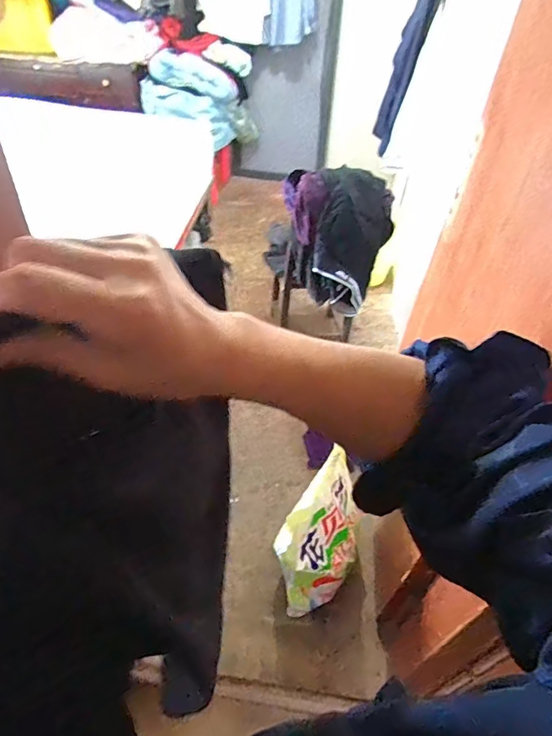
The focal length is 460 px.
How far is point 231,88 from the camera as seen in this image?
95.13 inches

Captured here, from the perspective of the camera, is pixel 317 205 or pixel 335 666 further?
pixel 317 205

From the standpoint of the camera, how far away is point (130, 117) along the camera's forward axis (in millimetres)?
2198

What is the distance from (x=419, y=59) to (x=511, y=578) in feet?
7.70

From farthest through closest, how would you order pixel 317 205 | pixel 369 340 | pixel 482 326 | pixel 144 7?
1. pixel 144 7
2. pixel 369 340
3. pixel 317 205
4. pixel 482 326

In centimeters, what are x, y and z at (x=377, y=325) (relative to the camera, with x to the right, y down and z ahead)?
(44.3, -18.8, 202.1)

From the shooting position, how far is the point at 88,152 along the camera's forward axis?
2169mm

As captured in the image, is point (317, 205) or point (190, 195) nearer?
point (317, 205)

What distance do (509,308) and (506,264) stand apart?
0.268 ft

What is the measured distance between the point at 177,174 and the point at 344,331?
1.29 m

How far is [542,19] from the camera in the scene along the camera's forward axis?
0.67 m

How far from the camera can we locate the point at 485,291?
0.74 meters

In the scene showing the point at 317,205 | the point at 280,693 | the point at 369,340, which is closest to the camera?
the point at 280,693

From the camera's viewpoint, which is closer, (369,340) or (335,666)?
(335,666)

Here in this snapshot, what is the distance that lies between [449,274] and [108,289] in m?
0.86

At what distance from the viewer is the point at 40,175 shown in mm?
2104

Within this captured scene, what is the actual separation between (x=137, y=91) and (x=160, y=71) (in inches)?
7.46

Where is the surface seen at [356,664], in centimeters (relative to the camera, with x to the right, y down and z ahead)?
(18.8, 69.2, 107.7)

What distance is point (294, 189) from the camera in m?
1.28

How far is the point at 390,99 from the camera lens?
2154 millimetres

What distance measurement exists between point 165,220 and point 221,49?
3.134 feet

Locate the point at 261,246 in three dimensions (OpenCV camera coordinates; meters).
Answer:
(-0.073, -0.624, 2.379)

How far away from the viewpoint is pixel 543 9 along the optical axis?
0.66 meters
